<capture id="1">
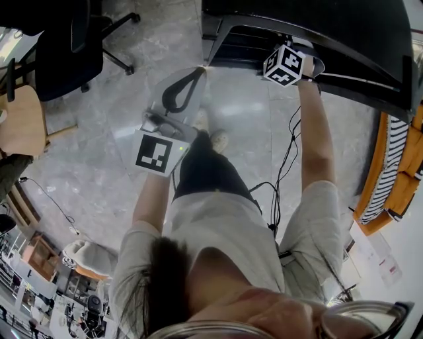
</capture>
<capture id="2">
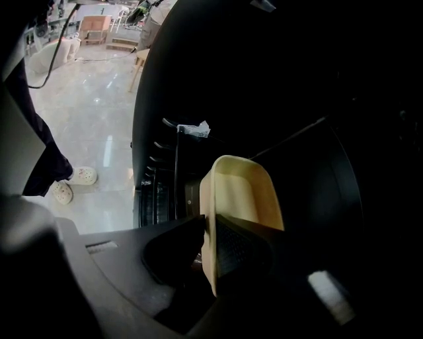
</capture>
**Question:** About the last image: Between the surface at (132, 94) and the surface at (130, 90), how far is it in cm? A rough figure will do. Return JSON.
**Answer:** {"value_cm": 7}

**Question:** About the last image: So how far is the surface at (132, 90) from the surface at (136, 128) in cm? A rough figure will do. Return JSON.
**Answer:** {"value_cm": 121}

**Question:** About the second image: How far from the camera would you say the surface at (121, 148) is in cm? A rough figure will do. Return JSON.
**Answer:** {"value_cm": 57}

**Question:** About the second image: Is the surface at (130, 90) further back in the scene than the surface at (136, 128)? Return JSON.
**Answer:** {"value": true}

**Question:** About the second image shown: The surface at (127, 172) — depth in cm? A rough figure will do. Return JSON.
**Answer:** {"value_cm": 55}

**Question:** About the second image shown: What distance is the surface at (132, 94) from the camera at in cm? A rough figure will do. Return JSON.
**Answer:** {"value_cm": 73}

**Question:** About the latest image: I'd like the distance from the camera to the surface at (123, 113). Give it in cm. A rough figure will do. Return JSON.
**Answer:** {"value_cm": 64}

